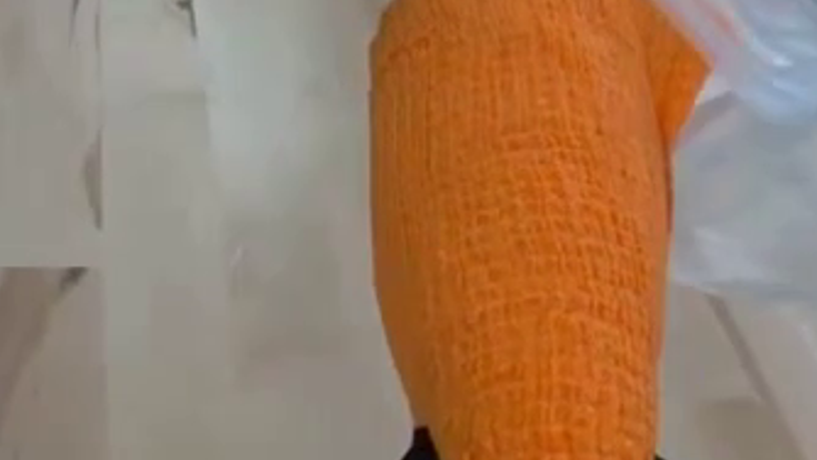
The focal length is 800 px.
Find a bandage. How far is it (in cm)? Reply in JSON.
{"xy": [519, 285], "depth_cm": 9.1}
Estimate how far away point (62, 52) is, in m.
0.352
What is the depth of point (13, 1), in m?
0.364
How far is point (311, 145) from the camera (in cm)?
36.3
